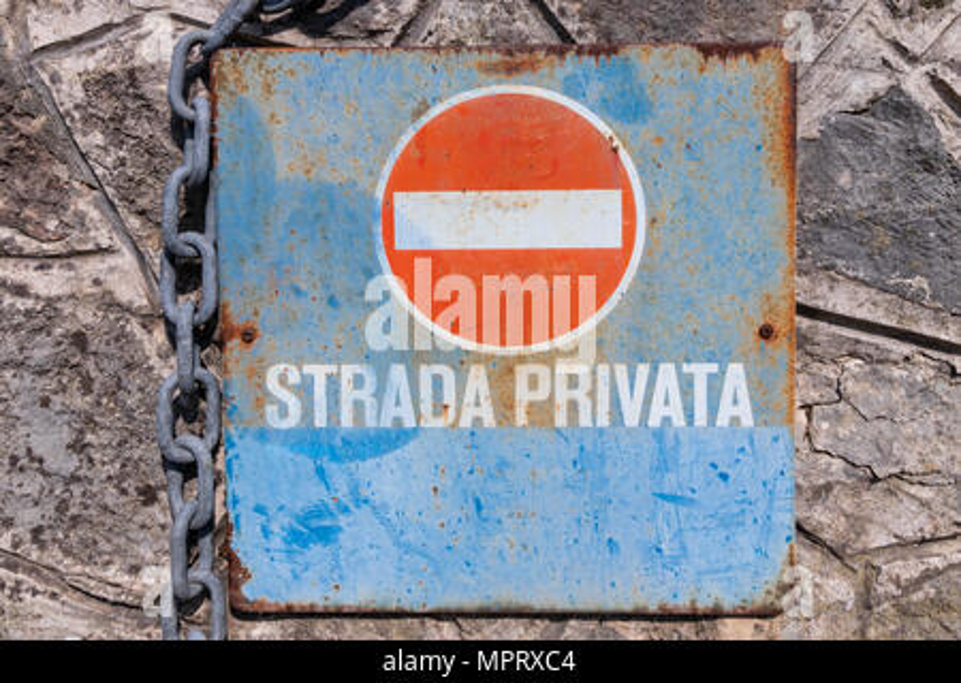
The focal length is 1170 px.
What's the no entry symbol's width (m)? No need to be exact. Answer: 0.16 m wide.
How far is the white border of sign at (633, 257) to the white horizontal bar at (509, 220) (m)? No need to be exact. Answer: ~0.08 m
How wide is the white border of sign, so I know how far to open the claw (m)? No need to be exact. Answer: My estimate is 0.16 m.
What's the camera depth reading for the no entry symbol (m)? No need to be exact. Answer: Depth: 0.68 m.
